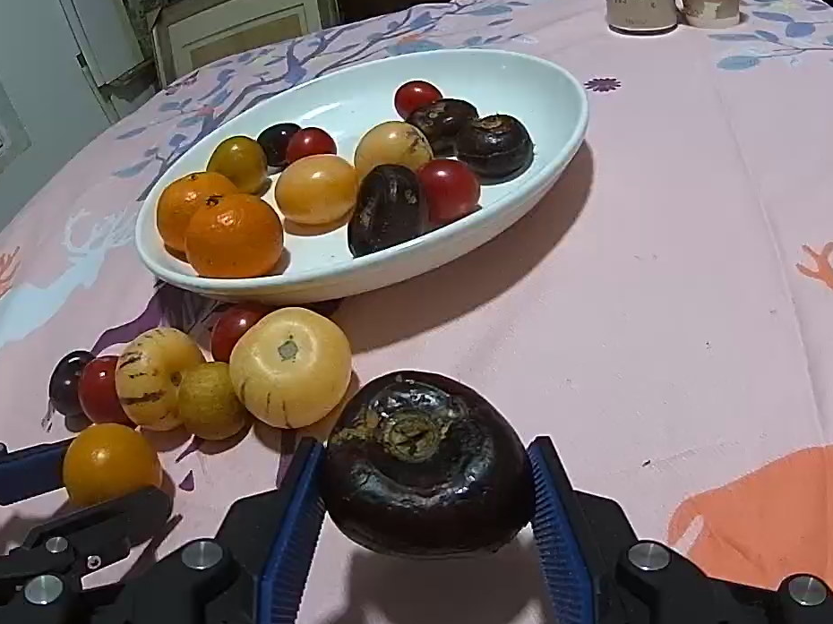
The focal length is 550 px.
Imagine arms parked at each side of the frame. Which arm, left or right, would need to stretch less to reach the yellow fruit at 208,406?
Left
Would pushing the dark fruit at 426,471 to the left, as seen from the camera, move it toward the yellow fruit at 208,406?
Yes
Consider two claims. First: the yellow fruit at 208,406 is farther from the lens than the dark fruit at 426,471. Second: the dark fruit at 426,471 is farther from the lens than the yellow fruit at 208,406. Which one is wrong, the first claim or the second claim?
The second claim
